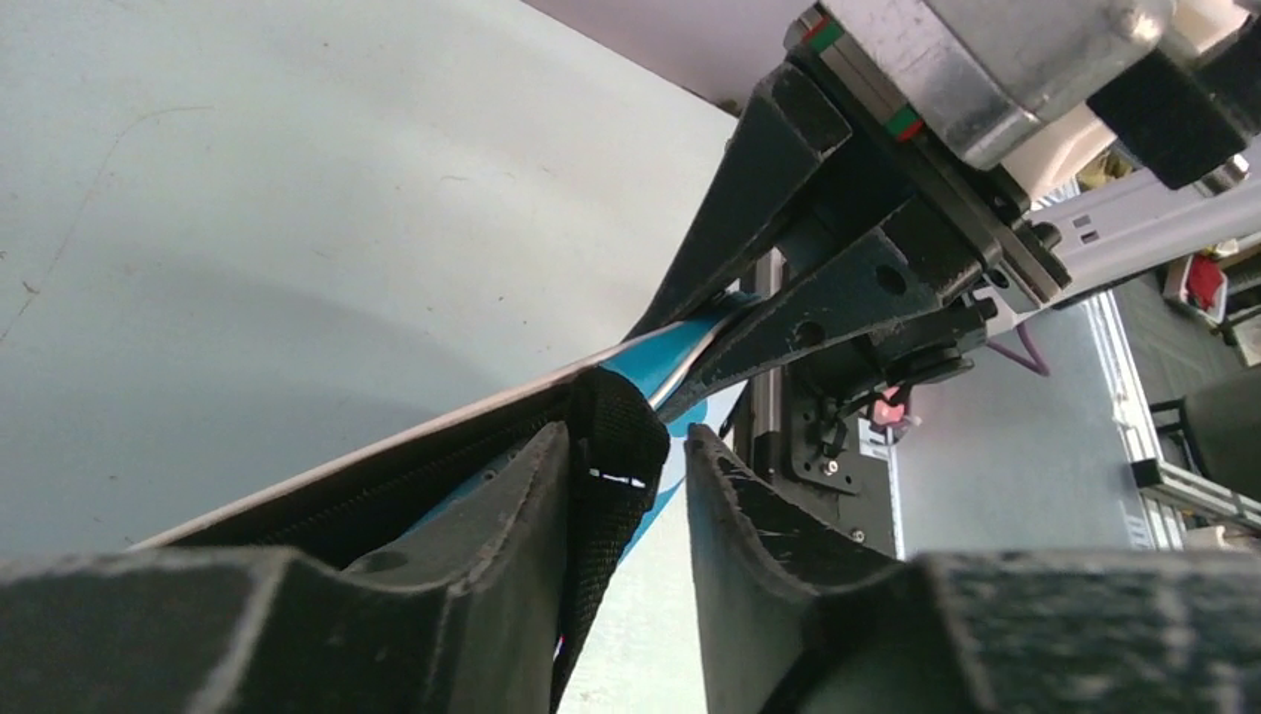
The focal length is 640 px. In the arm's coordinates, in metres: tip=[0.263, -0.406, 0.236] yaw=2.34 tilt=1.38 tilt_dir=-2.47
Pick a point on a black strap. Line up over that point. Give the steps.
Black strap: pixel (619, 438)
Where the gripper would land: (626, 435)
Offset right in the image: about -0.002 m
Offset up in the image: about -0.001 m
Image right, in the arm's axes = (cos(yaw), sin(yaw)) = (cos(2.34), sin(2.34)) = (-0.696, 0.718)
Image up, in the arm's axes = (-sin(yaw), cos(yaw)) = (-0.718, -0.696)
Move = offset right * image right + offset up * image up = -0.002 * (-0.696, 0.718) + (-0.001) * (-0.718, -0.696) = (0.002, -0.001) m
Goal = tip + move = (0.263, -0.406) + (0.002, -0.001) = (0.265, -0.407) m
Distance to move = sqrt(0.002^2 + (-0.001)^2) = 0.002 m
Lined up before moving (within 0.02 m)? 0.002 < 0.02, so yes
